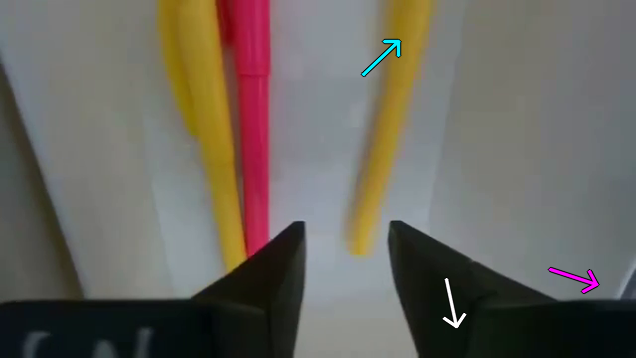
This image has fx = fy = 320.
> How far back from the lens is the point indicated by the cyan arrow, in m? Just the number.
0.115
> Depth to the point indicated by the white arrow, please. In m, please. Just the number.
0.064
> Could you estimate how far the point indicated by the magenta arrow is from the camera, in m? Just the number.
0.088
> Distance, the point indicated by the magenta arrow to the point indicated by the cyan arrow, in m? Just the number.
0.096
